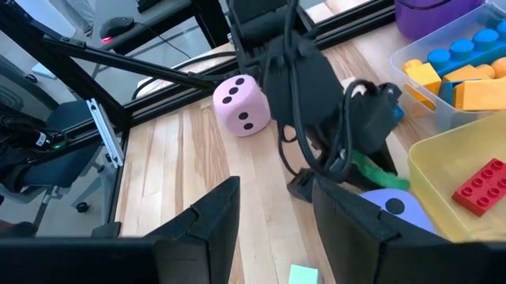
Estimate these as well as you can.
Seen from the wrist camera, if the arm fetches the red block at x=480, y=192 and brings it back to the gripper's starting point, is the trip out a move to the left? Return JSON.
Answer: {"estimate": "no"}
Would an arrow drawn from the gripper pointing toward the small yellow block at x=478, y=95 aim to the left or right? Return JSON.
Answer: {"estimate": "right"}
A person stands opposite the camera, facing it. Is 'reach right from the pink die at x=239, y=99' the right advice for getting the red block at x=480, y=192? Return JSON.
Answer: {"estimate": "no"}
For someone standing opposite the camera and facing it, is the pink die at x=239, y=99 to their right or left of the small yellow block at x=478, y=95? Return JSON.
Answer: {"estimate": "right"}
